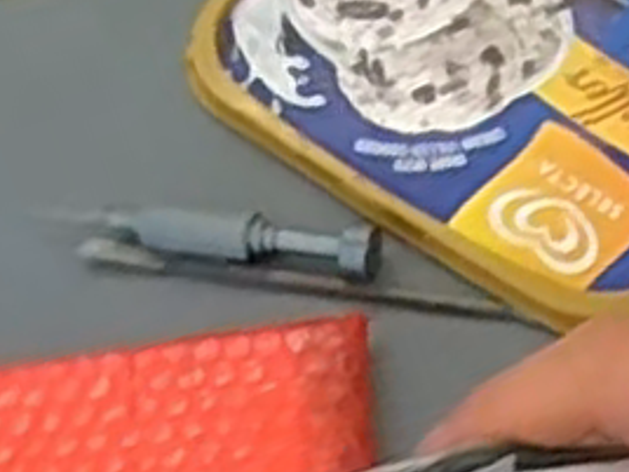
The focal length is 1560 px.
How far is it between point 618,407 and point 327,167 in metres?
0.233

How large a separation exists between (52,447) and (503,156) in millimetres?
161

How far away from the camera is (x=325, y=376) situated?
17.67 inches

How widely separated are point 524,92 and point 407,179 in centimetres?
4.8

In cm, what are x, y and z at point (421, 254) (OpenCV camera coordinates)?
(3.3, 0.6, 48.3)

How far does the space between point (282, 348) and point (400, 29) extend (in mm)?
127

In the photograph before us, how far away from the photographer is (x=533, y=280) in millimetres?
465

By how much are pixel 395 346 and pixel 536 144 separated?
81 millimetres

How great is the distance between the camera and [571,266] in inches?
18.28

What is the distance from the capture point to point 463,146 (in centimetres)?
49.3

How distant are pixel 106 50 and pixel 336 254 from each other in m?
0.129

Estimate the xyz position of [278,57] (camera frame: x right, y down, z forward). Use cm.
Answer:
(-1.2, -5.9, 52.6)

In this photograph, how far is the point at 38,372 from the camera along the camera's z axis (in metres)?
0.470

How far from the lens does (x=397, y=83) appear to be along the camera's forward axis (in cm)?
51.2

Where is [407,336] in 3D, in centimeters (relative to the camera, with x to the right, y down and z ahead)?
(2.7, 3.0, 46.5)

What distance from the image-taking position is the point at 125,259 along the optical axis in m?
0.502

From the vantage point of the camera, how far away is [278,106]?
0.515 meters

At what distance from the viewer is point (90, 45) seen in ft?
1.807
